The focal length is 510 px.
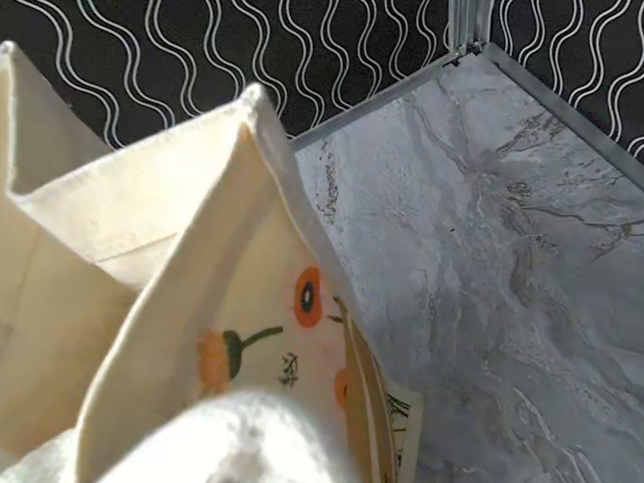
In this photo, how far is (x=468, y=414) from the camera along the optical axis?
0.375 metres

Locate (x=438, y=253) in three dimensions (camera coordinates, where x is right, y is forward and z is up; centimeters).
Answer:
(10.5, 45.4, -1.0)

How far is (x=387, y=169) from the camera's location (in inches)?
20.31

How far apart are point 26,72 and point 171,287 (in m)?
0.106

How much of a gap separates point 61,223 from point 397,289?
0.315m

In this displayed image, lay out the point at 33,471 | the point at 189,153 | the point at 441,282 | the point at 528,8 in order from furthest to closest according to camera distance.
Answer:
the point at 528,8
the point at 441,282
the point at 189,153
the point at 33,471

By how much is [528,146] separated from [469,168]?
0.062m

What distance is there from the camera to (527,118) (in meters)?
0.519

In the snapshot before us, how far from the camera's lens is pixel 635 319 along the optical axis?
39.0 centimetres

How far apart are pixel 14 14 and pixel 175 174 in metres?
0.359

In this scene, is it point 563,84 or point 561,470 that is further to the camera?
point 563,84

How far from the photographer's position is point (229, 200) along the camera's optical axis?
0.136 m

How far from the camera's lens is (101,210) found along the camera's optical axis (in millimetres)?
164

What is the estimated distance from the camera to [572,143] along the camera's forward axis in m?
0.492

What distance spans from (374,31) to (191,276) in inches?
20.63

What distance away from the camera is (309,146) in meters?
0.555

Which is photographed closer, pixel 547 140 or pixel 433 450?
pixel 433 450

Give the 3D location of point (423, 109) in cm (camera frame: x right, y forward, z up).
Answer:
(11.0, 55.1, 13.3)

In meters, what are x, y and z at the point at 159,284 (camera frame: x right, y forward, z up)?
(-0.037, 0.117, -0.009)

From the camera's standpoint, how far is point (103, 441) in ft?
0.335

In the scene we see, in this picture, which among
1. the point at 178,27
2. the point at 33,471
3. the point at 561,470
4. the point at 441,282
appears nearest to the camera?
the point at 33,471

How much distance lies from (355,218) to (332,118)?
195 mm

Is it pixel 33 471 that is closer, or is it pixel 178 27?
pixel 33 471
